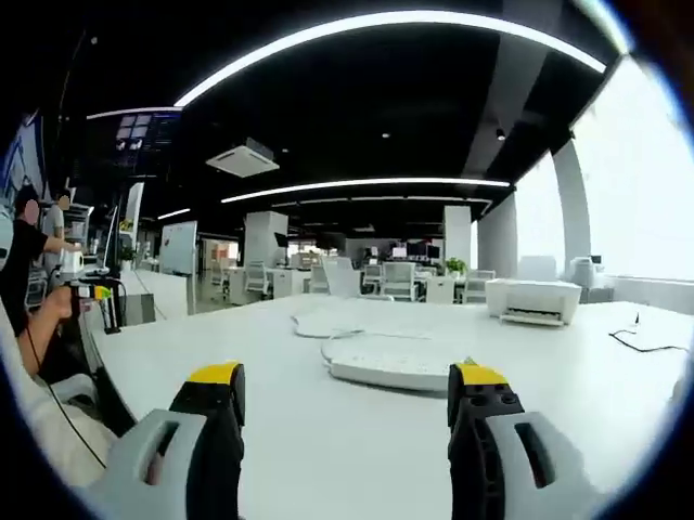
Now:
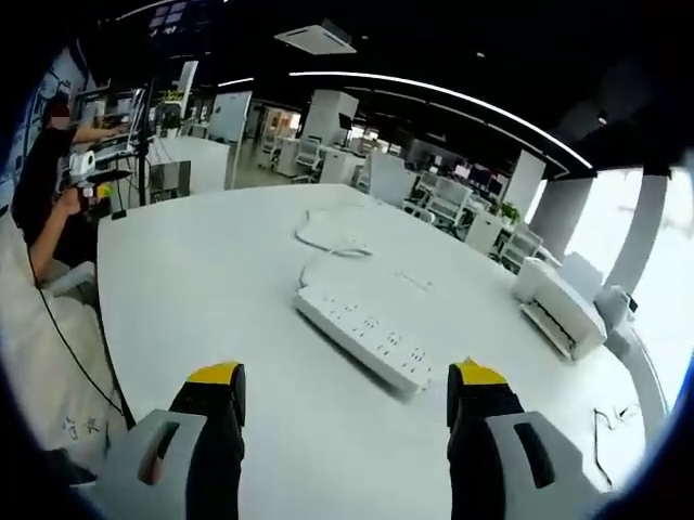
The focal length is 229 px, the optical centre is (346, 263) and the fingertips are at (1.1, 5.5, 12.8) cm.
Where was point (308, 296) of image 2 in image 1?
[341, 361]
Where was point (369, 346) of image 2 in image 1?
[411, 371]
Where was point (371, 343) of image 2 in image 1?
[411, 370]
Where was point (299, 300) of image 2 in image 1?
[336, 367]
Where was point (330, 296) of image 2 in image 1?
[358, 356]
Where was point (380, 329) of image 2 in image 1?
[412, 362]
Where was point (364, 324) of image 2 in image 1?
[399, 363]
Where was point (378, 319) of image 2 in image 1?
[407, 356]
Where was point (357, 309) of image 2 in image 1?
[386, 357]
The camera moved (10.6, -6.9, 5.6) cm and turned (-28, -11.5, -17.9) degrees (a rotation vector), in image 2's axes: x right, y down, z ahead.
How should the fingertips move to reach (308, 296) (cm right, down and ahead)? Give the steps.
Match in image 1: (341, 361)
Lens distortion: small
Without the rotation = (341, 361) rotated by (28, 11.5, 17.9) degrees = (375, 247)
Disparity in x = 375 - 308 = 67 px
Pixels from centre = 375 - 346 = 29 px
Depth = (focal length * move right - pixels from centre * move ahead) / disparity = (229 * 10.6 - 29 * 5.6) / 67 = (2427.4 - 162.4) / 67 = 2265 / 67 = 33.8 cm
Right of the camera = (x - centre x) * depth / focal length = (308 - 346) * 33.8 / 229 = -5.6 cm
Down from the camera = (y - centre y) * depth / focal length = (296 - 263) * 33.8 / 229 = 4.9 cm
Offset = (right, down, depth) - fingertips = (-5.6, 4.9, 33.8) - (1.1, 5.5, 12.8) = (-6.7, -0.6, 21.0) cm
Between the fingers? no
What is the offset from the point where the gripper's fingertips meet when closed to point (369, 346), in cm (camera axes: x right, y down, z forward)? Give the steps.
Match in image 1: (411, 371)
Lens distortion: too large to triangulate
Depth: about 28.2 cm
Right of the camera: about 2.9 cm
Down from the camera: about 10.7 cm
Offset = (right, down, depth) - fingertips = (2.9, 10.7, 28.2) - (1.1, 5.5, 12.8) = (1.8, 5.2, 15.4) cm
Between the fingers? no
